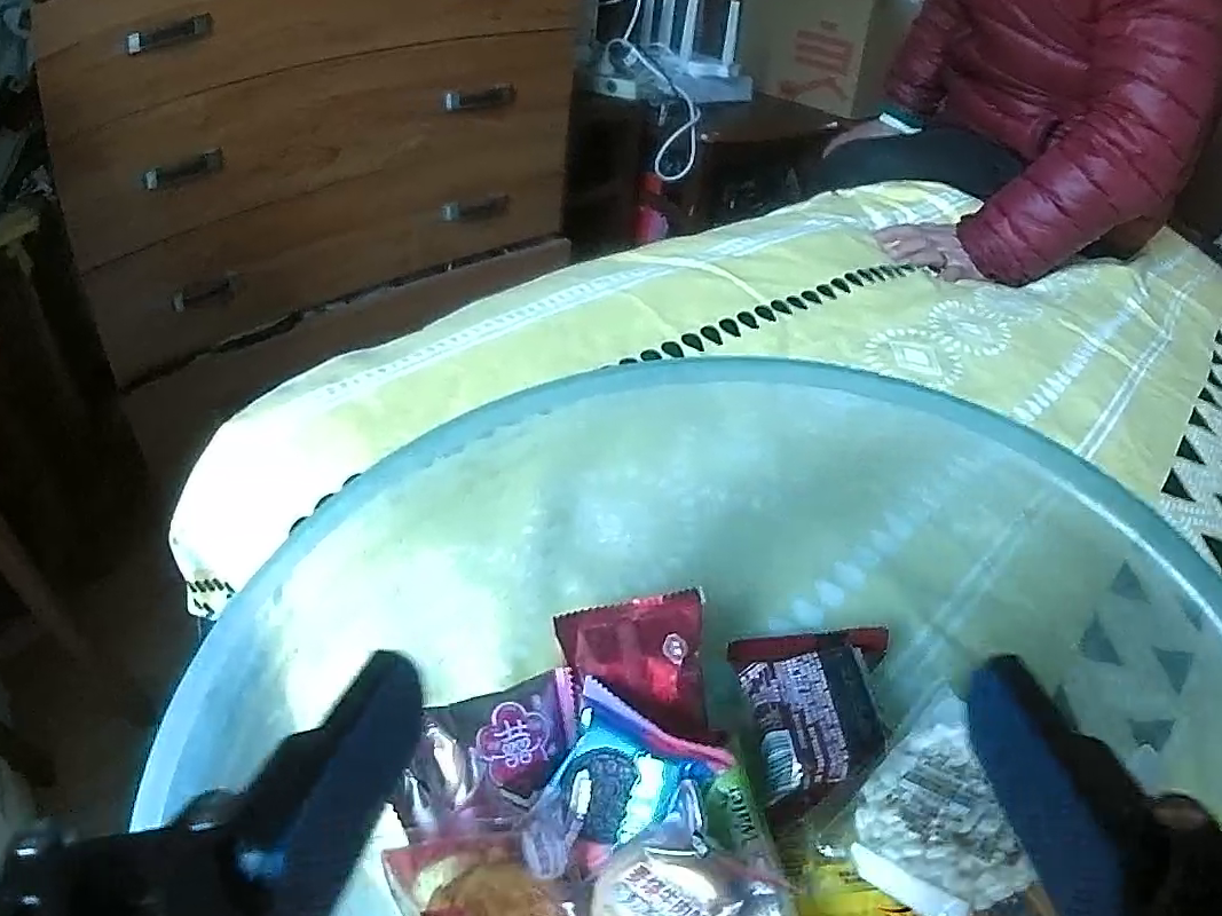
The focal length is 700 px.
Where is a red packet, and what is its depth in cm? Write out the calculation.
Location: (640, 647)
Endpoints: (573, 668), (698, 662)
Apparent size = √((698 − 573)² + (668 − 662)²) = 125 px
True size ≈ 4.3 cm
Distance from the camera = focal length × true size / apparent size = 700 × 4.3 / 125 = 24.1 cm
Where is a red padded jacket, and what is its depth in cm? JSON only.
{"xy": [1073, 32], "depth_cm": 54.9}
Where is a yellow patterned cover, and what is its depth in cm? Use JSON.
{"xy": [1207, 378], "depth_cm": 58.3}
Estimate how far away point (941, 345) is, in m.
0.495
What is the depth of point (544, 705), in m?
0.219
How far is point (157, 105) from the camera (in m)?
0.528
